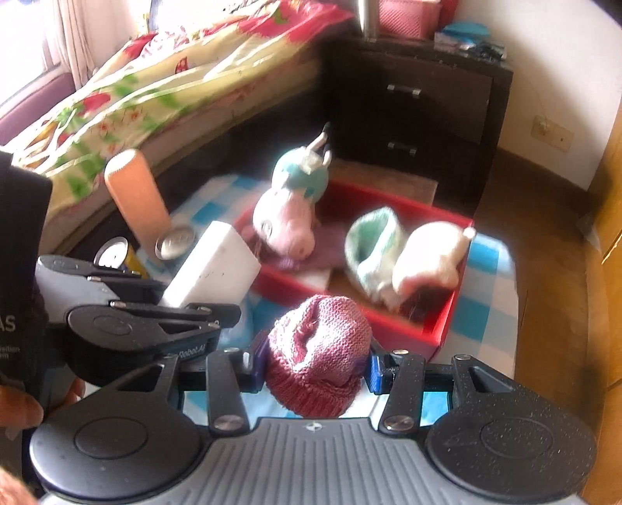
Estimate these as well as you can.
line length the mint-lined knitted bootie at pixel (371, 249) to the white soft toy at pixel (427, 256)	7.8 cm
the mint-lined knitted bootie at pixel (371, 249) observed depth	34.4 cm
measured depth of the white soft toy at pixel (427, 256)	28.5 cm
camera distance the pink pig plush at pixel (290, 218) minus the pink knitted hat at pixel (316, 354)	23.3 cm
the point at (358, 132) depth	81.4 cm
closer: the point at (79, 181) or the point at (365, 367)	The point at (365, 367)
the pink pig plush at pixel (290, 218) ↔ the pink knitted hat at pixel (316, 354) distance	25.2 cm
